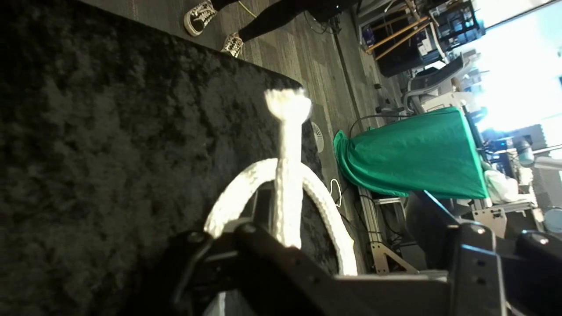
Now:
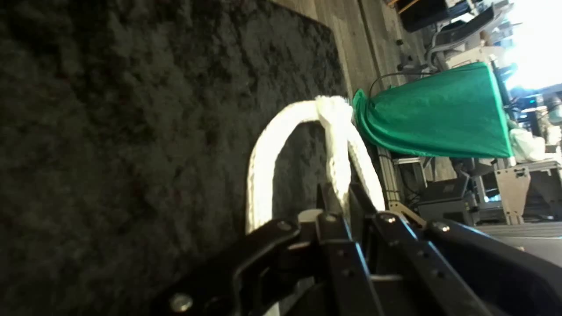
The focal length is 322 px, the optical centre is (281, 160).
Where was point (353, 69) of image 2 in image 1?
[333, 110]
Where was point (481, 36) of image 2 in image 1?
[453, 82]
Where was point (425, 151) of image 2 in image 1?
[404, 192]
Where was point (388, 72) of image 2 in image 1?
[367, 114]
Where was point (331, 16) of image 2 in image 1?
[312, 61]
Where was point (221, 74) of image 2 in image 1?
[174, 137]
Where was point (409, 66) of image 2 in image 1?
[387, 109]
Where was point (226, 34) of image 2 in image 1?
[184, 94]
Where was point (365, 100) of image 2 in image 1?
[345, 141]
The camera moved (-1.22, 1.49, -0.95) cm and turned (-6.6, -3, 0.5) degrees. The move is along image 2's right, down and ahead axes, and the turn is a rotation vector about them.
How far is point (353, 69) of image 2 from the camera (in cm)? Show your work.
Match in image 1: (333, 110)
Lens distortion: small
Corrected for the turn = (333, 110) rotated by (6.6, 3, -0.5) degrees = (351, 70)
Disparity in x = 351 − 353 = -2 px, too small to triangulate
Estimated depth ≈ 218.8 cm
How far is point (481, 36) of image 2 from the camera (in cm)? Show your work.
Match in image 1: (453, 82)
Lens distortion: small
Corrected for the turn = (453, 82) rotated by (6.6, 3, -0.5) degrees = (481, 37)
Disparity in y = 37 − 36 = 1 px, too small to triangulate
Estimated depth ≈ 276.3 cm
